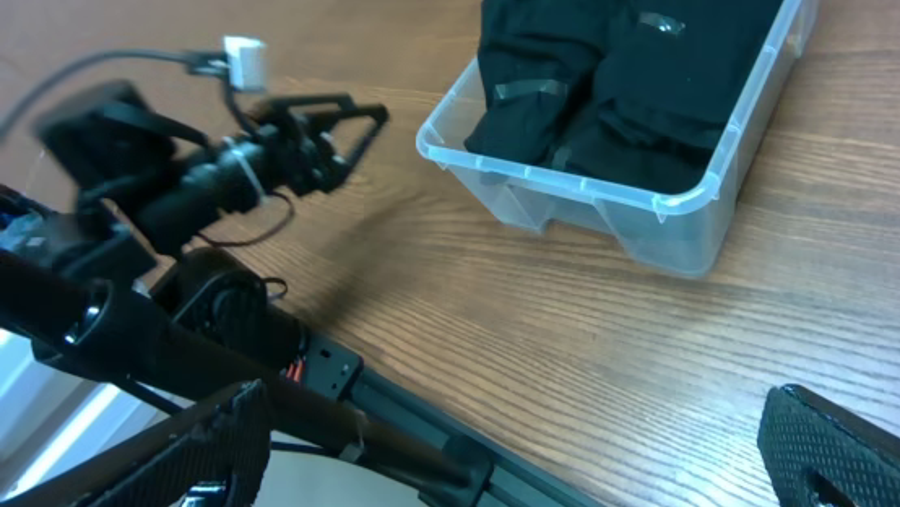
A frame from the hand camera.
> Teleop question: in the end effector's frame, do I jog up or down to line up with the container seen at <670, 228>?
Shift down.
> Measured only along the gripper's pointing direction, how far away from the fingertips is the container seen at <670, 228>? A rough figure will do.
Estimated 0.27 metres.
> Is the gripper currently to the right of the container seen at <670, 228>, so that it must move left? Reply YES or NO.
NO
